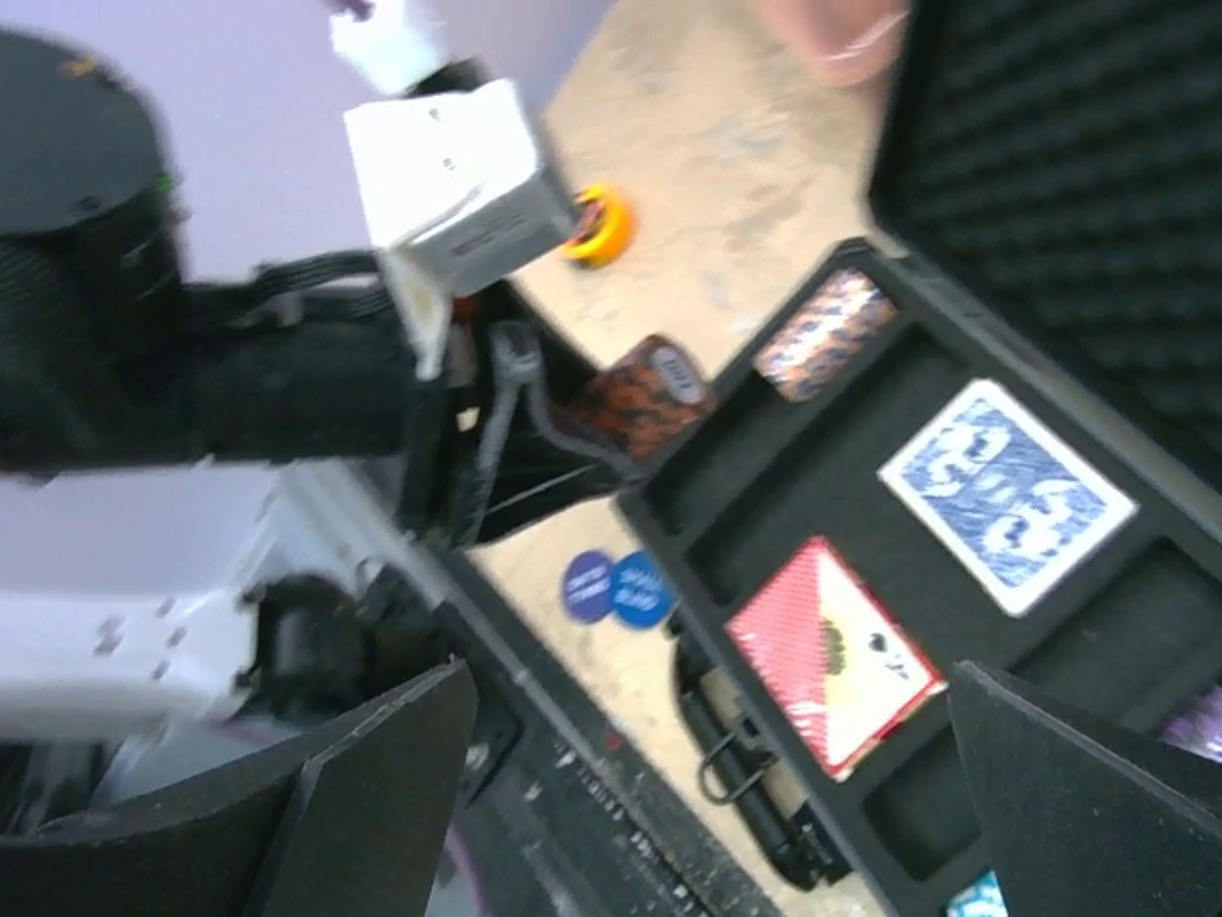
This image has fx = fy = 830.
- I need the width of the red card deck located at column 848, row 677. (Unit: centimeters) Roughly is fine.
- 9 cm.
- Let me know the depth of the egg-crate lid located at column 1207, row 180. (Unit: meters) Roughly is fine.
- 0.30 m.
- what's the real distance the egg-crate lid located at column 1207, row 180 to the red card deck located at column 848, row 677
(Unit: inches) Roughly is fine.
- 10 in.
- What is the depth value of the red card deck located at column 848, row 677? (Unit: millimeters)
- 374 mm.
